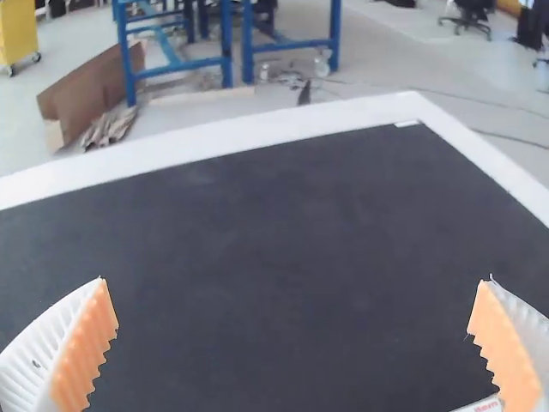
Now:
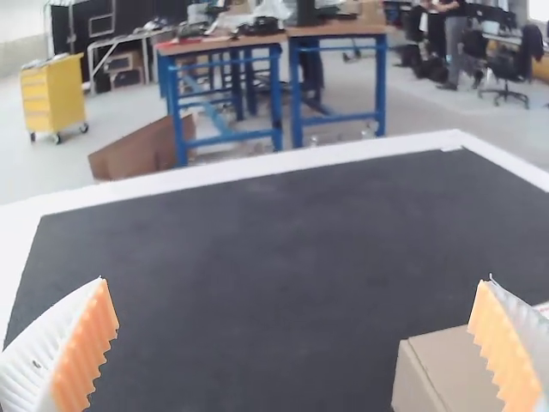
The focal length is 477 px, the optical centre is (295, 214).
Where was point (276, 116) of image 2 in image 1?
[226, 44]
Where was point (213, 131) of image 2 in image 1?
[162, 59]
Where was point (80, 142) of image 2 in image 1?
[32, 73]
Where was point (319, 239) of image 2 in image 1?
[254, 256]
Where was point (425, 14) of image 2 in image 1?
out of view
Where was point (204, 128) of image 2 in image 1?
[154, 54]
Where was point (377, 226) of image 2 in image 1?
[318, 237]
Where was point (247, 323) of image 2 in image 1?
[180, 371]
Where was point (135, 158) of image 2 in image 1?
[83, 93]
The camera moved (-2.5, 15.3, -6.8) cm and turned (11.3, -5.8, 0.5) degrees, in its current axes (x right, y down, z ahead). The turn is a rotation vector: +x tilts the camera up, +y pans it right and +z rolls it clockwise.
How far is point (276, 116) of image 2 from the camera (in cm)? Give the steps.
Match in image 1: (226, 44)
Lens distortion: too large to triangulate
Estimated depth ≈ 332.3 cm
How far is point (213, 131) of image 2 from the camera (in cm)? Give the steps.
Match in image 1: (162, 59)
Lens distortion: too large to triangulate
Estimated depth ≈ 382.2 cm
